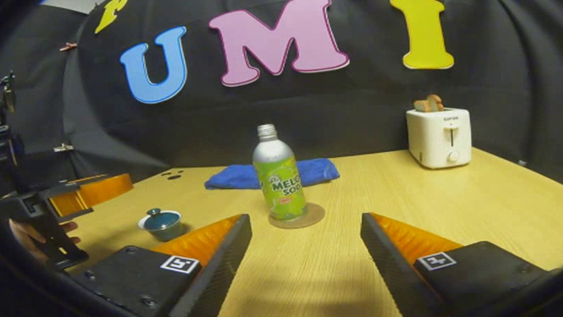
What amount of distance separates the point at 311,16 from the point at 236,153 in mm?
538

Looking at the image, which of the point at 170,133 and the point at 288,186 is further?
the point at 170,133

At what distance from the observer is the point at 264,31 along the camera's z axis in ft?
1.840

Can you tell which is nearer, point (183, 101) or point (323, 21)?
point (323, 21)

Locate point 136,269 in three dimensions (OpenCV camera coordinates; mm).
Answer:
(-61, 52, 67)

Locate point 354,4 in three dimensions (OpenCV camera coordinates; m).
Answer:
(0.196, -0.494, 0.476)

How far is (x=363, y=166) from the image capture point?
22.33 inches

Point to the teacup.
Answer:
(161,224)

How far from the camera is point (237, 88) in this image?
2.132 ft

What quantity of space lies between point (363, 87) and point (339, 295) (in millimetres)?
579

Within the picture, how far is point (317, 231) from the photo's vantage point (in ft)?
1.031

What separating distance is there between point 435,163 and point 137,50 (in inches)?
41.12

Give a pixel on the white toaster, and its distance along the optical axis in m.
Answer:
[439, 137], 0.413 m

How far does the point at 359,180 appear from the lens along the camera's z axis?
0.477 m

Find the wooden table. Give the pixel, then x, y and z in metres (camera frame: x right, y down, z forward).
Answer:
(481, 208), at (0.309, 0.093, 0.241)

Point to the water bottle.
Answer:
(279, 182)

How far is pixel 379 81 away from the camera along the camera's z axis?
560mm

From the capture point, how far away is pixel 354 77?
22.52 inches

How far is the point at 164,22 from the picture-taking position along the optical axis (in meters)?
0.593

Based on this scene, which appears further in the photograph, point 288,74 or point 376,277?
point 288,74

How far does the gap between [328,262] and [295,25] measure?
0.638m
